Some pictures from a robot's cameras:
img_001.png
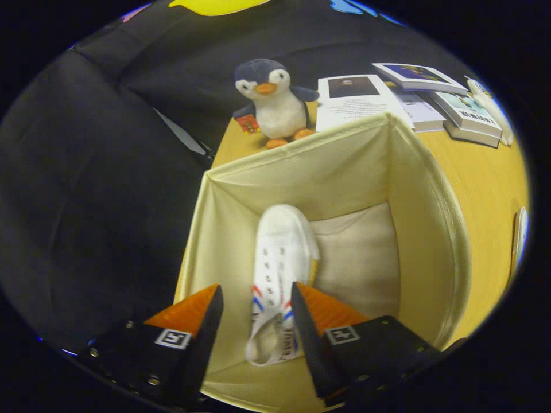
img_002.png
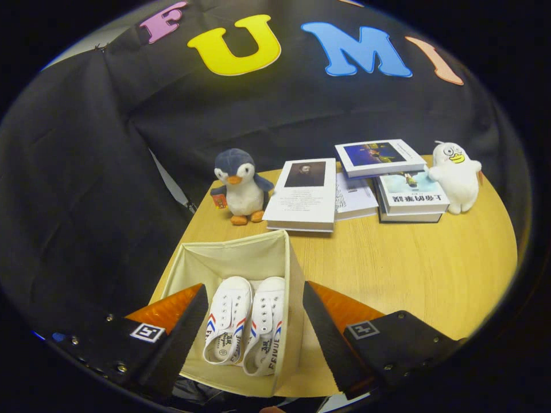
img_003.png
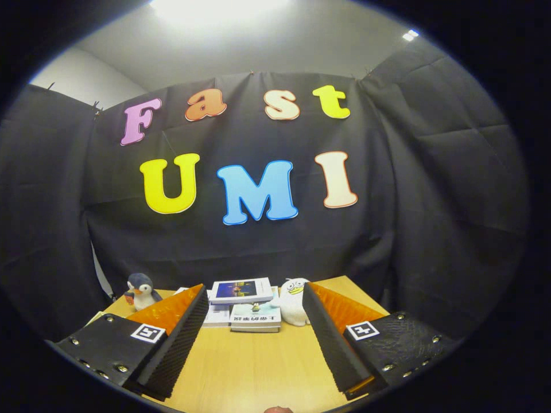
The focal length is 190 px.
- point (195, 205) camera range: 879 mm
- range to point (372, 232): 883 mm
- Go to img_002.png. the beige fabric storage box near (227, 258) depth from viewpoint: 313 mm
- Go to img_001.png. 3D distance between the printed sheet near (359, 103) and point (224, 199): 319 mm
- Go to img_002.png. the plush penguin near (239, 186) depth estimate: 478 mm
